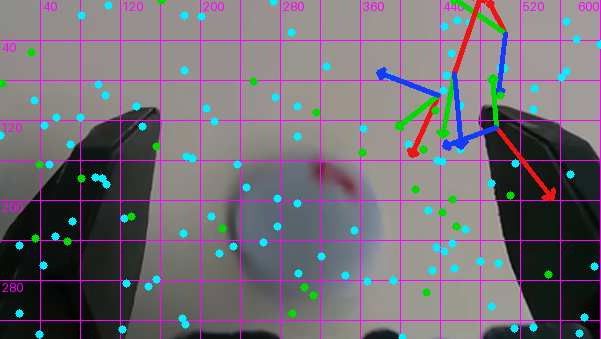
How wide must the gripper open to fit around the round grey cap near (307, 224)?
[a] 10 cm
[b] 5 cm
b
